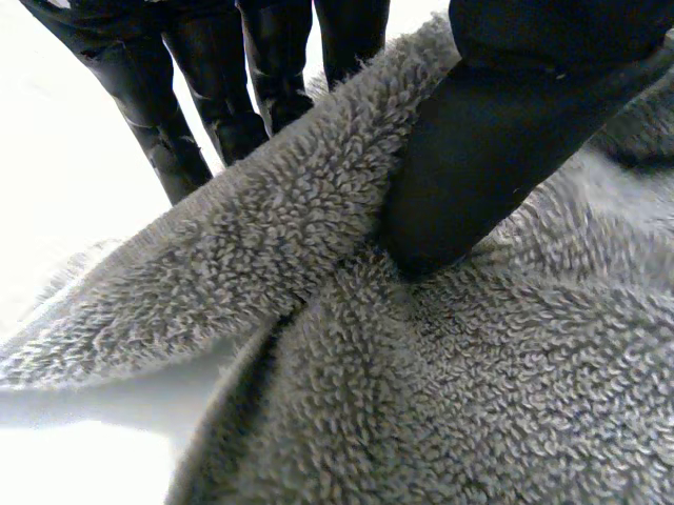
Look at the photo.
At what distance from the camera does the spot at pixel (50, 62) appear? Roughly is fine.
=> Roughly 47 centimeters.
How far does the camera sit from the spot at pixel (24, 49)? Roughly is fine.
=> Roughly 46 centimeters.
